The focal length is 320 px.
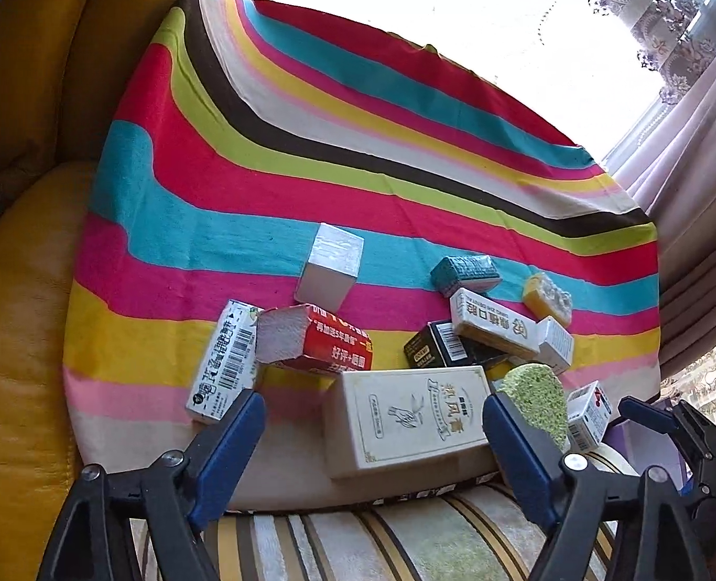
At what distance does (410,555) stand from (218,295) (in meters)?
0.202

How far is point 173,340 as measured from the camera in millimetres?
179

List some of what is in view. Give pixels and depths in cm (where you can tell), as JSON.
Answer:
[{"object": "striped cloth", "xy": [326, 152], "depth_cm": 36.3}, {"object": "round green sponge", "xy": [535, 398], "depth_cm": 18.6}, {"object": "cream box", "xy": [409, 414], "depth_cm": 15.4}, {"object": "yellow sofa", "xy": [11, 309]}]

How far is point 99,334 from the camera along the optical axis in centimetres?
14.4

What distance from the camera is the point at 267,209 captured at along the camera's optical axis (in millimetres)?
272

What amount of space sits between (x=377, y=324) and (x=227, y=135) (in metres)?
0.235

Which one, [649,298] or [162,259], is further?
[649,298]

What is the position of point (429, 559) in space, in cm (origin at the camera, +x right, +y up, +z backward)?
(3.6, -14.3, -12.4)

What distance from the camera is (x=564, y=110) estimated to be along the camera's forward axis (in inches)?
24.27

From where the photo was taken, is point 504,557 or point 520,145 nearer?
point 504,557

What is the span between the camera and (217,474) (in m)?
0.071

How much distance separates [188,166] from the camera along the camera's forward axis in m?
0.235

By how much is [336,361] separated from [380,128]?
1.369 ft

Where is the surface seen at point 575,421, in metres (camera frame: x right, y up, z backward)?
(0.191, -0.114, -0.221)

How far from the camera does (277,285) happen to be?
0.761 ft

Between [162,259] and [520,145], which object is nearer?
[162,259]

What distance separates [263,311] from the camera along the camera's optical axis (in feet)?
0.613

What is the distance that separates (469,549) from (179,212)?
307 mm
